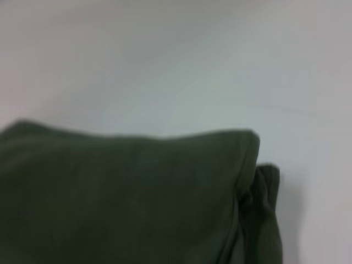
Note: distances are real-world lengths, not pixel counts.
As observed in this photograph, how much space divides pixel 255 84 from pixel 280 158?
15.6 cm

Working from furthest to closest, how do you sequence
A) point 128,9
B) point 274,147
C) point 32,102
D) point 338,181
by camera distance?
point 128,9, point 32,102, point 274,147, point 338,181

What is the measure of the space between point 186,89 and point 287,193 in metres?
0.21

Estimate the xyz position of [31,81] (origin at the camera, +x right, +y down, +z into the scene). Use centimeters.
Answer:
(-20.8, -7.3, 47.3)

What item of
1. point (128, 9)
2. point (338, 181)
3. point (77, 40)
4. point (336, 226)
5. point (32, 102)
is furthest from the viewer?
point (128, 9)

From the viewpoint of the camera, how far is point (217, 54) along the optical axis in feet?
1.75

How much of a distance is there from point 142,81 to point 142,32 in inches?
8.38

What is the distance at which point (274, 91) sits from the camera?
1.393 ft

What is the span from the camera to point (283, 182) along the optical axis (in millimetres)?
288

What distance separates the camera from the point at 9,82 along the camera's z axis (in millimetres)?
473

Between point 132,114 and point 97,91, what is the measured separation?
0.08m

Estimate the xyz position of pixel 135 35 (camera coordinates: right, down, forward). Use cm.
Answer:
(-8.1, -18.1, 61.9)

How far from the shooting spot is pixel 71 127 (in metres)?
0.37

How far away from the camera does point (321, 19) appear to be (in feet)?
2.17

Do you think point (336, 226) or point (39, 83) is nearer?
point (336, 226)

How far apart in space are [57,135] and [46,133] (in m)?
0.01

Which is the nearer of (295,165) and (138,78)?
(295,165)

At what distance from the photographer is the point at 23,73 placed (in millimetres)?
495

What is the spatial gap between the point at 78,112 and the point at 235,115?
18.6cm

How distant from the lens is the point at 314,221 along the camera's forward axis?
25.4 cm

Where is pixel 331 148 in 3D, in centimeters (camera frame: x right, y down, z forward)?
(14.7, 1.5, 32.5)

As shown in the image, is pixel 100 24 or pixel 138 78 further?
pixel 100 24

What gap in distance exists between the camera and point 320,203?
0.880 ft
